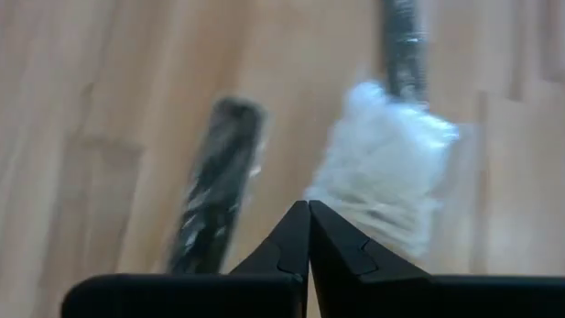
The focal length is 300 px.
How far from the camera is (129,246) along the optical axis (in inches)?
6.04

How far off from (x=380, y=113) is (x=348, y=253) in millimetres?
120

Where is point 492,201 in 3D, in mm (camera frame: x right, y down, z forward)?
(153, 31, 213)

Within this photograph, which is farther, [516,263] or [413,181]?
[516,263]

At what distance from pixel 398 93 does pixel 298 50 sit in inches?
2.97

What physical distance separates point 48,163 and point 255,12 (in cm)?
14.4

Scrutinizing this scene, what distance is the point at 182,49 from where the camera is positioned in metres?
0.174

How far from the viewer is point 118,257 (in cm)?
15.1

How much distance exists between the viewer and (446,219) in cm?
20.1

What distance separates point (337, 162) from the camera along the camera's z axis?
166 mm

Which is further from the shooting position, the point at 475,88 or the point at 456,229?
the point at 475,88

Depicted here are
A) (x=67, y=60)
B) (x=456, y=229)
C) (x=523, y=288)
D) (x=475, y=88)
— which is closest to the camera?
(x=523, y=288)

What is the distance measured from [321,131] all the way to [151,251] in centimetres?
11.9

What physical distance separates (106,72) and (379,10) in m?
0.182

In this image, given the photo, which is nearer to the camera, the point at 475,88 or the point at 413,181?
the point at 413,181

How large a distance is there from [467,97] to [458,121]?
0.022 m

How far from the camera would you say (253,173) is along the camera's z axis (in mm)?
174

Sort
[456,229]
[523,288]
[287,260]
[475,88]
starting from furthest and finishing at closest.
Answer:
1. [475,88]
2. [456,229]
3. [287,260]
4. [523,288]

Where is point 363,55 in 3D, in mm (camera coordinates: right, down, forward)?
(56, -71, 203)

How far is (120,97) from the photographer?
0.532 feet

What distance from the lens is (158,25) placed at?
172mm

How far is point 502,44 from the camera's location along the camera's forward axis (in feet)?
0.774

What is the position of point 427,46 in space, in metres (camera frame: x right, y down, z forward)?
(0.107, -0.083, 0.217)
